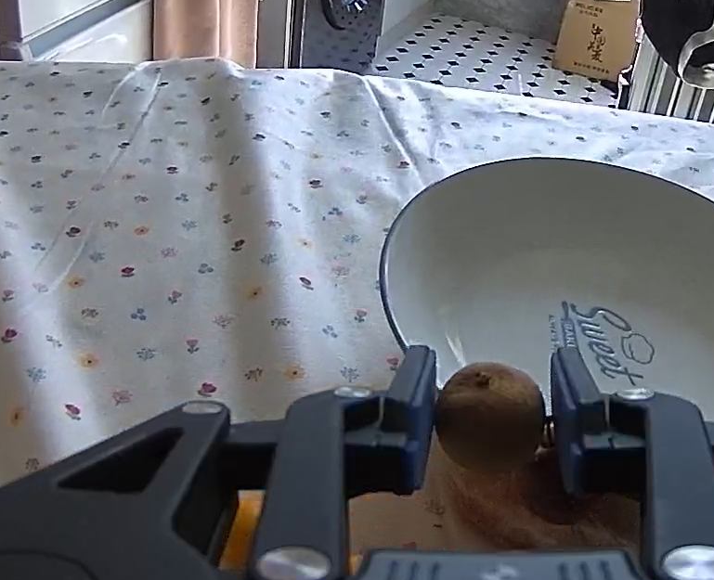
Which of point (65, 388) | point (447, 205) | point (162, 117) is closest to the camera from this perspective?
point (65, 388)

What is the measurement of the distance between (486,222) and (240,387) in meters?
0.14

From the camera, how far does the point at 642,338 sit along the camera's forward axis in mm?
296

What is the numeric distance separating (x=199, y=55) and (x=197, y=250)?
3.247 ft

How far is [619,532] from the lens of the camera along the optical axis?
0.21m

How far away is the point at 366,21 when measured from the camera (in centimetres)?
198.6

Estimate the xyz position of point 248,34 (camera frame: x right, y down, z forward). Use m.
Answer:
(-0.229, -0.494, 1.295)

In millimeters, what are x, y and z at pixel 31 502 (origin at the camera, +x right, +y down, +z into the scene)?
(-39, 26, 73)

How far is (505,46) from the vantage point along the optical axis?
247.0 centimetres

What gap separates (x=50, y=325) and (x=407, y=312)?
6.00 inches

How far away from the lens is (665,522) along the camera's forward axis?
0.07m

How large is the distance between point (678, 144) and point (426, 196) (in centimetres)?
25.9

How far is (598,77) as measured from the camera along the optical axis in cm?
227.8

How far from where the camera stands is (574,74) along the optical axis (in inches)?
90.62

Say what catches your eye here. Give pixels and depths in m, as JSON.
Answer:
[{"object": "bench", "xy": [40, 230], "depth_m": 0.329}, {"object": "brown kiwi", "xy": [490, 411], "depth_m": 0.135}]

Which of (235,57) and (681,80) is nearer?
(681,80)

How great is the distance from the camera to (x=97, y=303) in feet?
0.97

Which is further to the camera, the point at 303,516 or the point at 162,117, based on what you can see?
the point at 162,117
